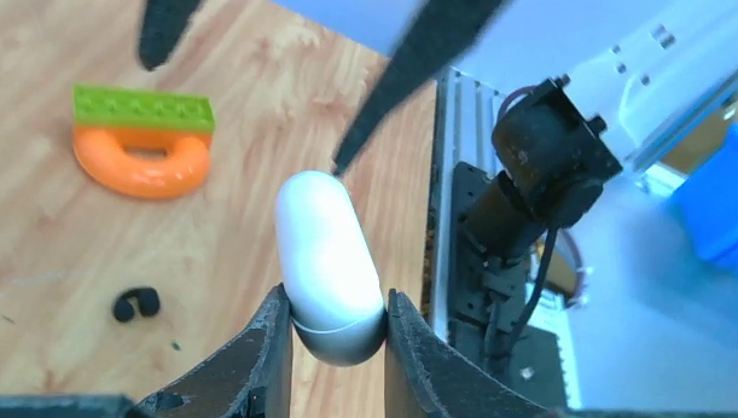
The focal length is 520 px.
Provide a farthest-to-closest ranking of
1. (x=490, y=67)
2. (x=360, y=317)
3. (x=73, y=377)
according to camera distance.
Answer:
(x=490, y=67) → (x=73, y=377) → (x=360, y=317)

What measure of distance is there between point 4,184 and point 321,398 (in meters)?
0.240

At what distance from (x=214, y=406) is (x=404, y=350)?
1.62 inches

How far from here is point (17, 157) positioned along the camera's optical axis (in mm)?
336

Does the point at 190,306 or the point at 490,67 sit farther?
the point at 490,67

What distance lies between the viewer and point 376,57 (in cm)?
65.0

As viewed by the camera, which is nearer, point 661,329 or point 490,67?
point 661,329

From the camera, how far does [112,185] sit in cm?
34.6

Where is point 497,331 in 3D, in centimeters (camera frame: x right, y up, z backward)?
(10.0, -9.6, -40.8)

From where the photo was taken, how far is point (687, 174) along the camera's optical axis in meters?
0.827

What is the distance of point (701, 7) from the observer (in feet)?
1.123

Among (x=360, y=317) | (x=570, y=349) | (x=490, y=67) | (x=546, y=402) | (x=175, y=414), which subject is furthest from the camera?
(x=490, y=67)

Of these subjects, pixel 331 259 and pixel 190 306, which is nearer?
pixel 331 259

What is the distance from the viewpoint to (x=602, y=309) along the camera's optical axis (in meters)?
0.497

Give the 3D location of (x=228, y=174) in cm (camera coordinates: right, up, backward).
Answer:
(-11.0, 2.7, -40.7)

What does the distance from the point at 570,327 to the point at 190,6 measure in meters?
0.413

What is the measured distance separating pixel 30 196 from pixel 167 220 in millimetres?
84

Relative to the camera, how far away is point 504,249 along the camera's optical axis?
451 mm

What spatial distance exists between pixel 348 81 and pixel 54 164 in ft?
1.058

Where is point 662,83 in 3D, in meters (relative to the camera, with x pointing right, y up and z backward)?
(0.191, 0.081, -0.351)

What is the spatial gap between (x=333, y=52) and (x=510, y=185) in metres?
0.281

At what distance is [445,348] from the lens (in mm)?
101

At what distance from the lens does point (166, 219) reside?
1.159ft
